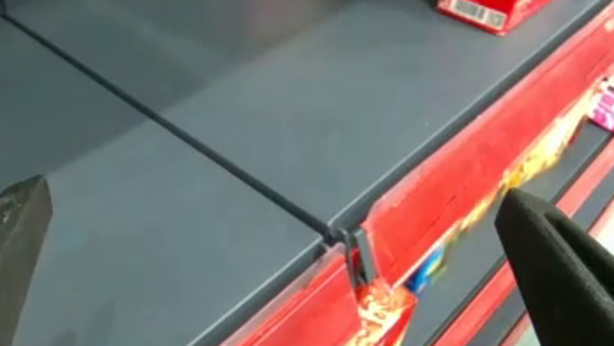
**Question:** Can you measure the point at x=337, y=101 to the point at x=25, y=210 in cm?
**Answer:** Just about 24.6 centimeters.

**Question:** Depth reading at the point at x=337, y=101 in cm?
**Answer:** I'd say 33.8 centimeters.

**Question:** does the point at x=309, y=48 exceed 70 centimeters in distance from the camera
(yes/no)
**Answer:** no

